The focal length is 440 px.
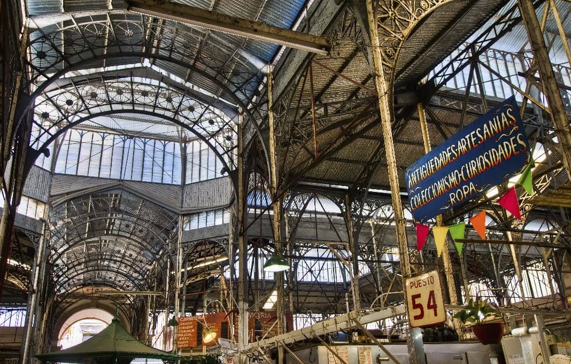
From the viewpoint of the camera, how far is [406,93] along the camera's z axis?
54.2 feet

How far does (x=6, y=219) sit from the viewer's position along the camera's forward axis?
15.8 m

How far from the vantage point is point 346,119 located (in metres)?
17.7

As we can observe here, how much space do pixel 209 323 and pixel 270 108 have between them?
15050mm

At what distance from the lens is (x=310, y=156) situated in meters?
19.5

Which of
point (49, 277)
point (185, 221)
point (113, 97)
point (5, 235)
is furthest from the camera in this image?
point (49, 277)

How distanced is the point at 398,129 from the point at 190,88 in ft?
33.0

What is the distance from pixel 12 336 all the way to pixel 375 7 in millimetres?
52347

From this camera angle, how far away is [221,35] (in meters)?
17.1

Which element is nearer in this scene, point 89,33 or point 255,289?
point 89,33

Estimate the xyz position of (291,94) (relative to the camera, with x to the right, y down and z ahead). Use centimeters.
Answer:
(20, -282, 1421)

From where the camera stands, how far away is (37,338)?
35.3m

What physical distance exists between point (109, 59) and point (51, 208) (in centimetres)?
1451

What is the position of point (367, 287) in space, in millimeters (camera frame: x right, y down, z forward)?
(7321, 9394, 39472)

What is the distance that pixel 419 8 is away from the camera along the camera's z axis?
937cm

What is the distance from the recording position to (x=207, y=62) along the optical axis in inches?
740

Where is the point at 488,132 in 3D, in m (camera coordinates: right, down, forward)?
(3.29, -0.80, 7.17)

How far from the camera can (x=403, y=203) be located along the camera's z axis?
24820mm

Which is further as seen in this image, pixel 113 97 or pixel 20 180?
pixel 113 97

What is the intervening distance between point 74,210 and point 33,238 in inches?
166

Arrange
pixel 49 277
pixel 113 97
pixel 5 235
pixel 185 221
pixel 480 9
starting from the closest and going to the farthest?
pixel 480 9, pixel 5 235, pixel 113 97, pixel 185 221, pixel 49 277

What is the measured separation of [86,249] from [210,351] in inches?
996

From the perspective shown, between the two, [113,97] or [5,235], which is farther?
[113,97]
